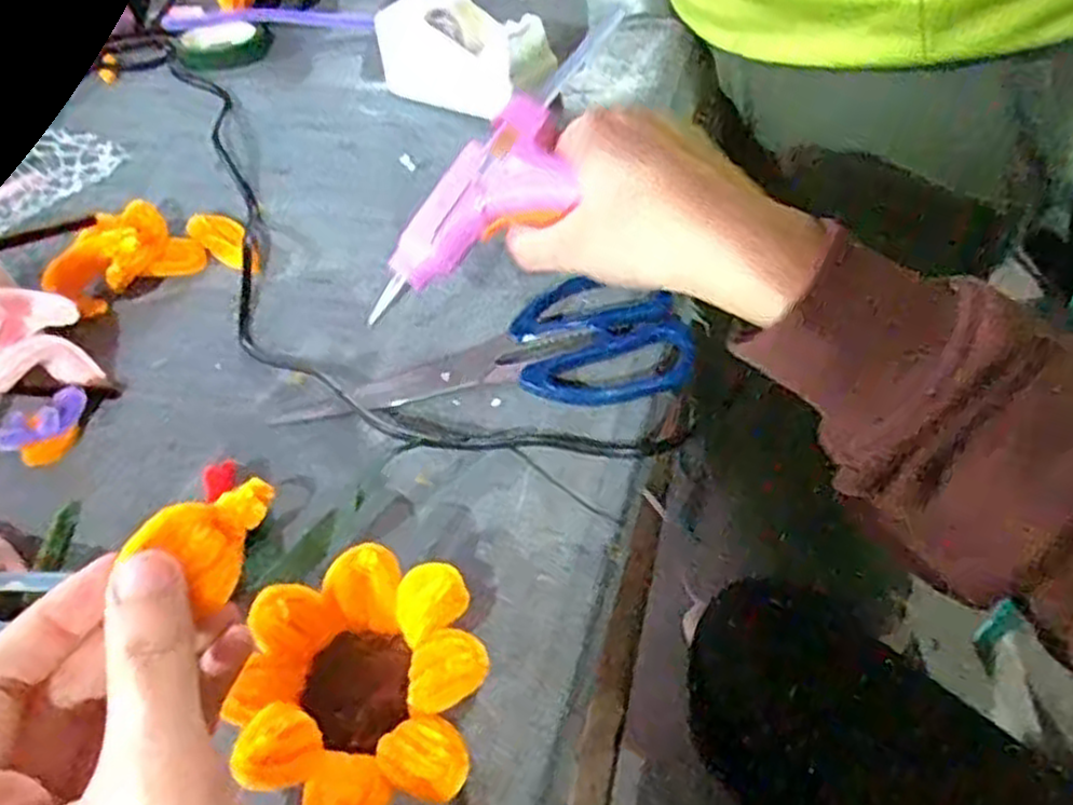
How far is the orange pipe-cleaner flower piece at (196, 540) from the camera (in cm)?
22.0
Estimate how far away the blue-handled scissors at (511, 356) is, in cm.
37.4
